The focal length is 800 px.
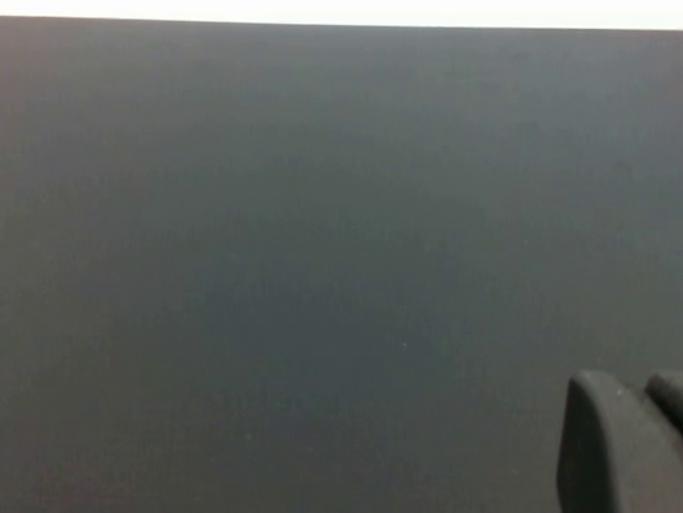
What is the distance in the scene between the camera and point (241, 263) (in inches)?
14.30

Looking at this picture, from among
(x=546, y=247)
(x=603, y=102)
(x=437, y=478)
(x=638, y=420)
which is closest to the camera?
(x=638, y=420)

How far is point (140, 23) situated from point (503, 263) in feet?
1.176

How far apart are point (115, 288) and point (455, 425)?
0.550 feet

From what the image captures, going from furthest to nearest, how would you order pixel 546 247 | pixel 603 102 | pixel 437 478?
pixel 603 102 → pixel 546 247 → pixel 437 478

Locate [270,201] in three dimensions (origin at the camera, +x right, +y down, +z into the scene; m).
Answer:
(-0.035, -0.028, 0.400)

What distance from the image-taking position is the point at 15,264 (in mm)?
377

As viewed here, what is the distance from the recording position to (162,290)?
0.353 meters

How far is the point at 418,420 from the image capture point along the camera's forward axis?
0.922ft

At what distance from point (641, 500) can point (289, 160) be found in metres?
0.357

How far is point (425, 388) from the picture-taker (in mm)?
293

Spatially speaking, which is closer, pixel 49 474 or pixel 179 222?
pixel 49 474

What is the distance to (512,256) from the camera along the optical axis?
349mm

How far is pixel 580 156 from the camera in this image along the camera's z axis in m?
0.408

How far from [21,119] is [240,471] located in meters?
0.304

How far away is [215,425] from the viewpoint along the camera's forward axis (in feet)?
0.953

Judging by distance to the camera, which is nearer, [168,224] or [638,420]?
[638,420]

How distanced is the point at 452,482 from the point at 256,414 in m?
0.076

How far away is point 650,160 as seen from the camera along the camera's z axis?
39.9 centimetres

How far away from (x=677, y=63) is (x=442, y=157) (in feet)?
0.559

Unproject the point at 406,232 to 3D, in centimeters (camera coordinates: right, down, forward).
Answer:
(3.0, -1.1, 37.0)

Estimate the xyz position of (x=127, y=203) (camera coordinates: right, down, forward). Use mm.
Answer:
(-109, -27, 408)

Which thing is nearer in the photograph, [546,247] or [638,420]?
[638,420]
